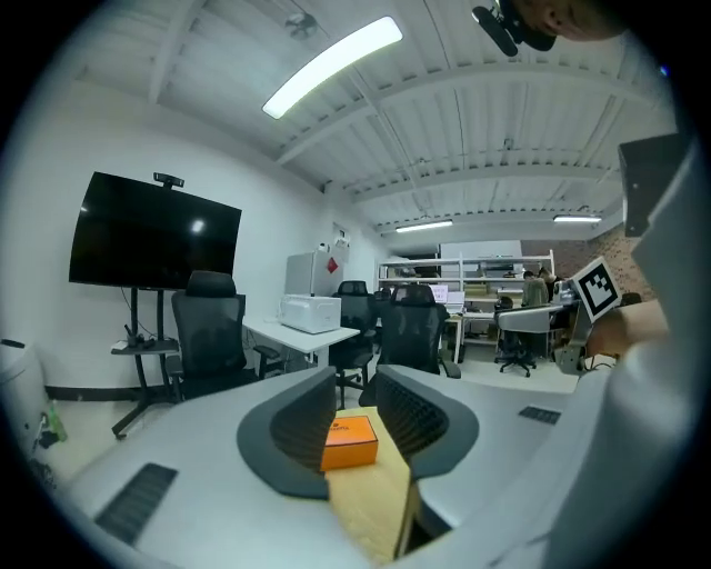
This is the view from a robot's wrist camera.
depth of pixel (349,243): 4.07 m.
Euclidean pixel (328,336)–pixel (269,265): 1.70 m.
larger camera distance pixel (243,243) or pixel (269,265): Pixel (269,265).
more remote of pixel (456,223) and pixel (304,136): Pixel (456,223).
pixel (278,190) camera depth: 2.52 m.
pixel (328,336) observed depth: 1.40 m.
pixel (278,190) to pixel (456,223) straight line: 5.27 m.
